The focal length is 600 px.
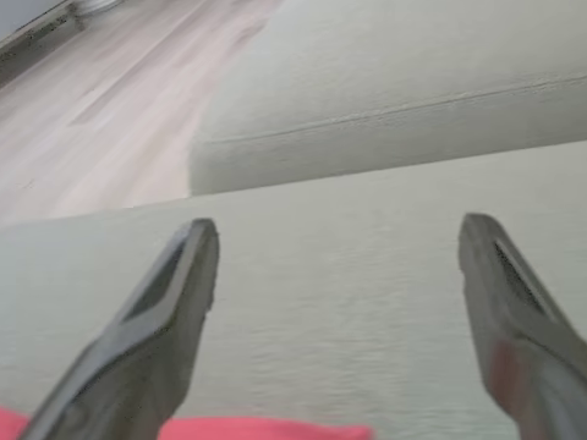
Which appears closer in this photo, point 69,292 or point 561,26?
point 69,292

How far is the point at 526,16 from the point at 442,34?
0.072 meters

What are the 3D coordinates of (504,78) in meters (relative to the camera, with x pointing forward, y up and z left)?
(0.460, 0.111, -0.166)

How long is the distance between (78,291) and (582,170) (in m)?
0.275

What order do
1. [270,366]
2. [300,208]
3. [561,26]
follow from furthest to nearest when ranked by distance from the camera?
1. [561,26]
2. [300,208]
3. [270,366]

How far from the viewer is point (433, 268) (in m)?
0.255

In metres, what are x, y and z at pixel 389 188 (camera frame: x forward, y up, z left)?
(0.326, 0.017, -0.053)

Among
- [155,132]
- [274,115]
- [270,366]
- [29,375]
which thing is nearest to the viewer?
[270,366]

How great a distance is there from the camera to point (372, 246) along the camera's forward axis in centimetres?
28.4

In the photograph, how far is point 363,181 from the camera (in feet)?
1.120

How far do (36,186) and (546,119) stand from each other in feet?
4.590

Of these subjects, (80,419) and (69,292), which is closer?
(80,419)

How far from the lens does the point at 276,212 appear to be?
34.5 cm

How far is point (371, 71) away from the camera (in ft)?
1.716

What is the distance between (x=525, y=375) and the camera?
77mm

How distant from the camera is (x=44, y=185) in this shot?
1545 mm

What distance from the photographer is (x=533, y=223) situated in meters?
0.257

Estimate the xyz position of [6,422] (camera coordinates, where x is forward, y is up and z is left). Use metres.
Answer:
(0.246, -0.079, 0.112)

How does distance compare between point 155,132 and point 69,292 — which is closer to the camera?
point 69,292

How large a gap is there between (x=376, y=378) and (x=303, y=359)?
0.107ft

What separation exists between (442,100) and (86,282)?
0.300m

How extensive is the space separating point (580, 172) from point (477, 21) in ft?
0.918

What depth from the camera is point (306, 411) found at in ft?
0.710
